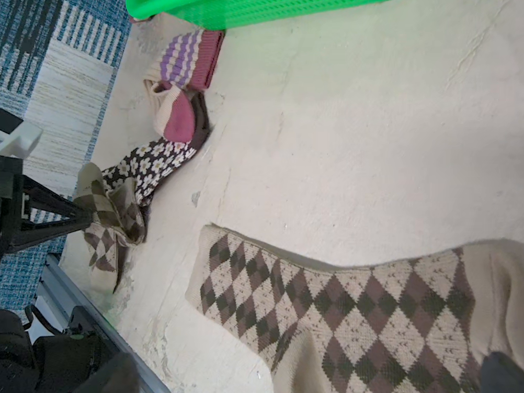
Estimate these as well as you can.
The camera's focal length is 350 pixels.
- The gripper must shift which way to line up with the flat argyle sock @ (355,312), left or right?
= right
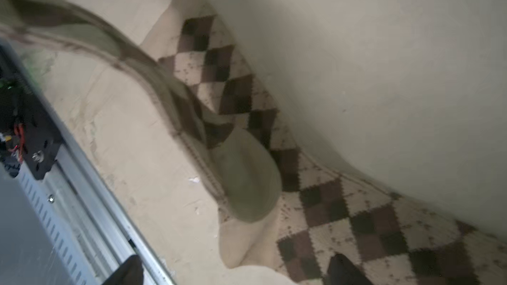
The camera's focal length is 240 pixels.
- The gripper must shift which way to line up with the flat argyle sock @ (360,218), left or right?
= right
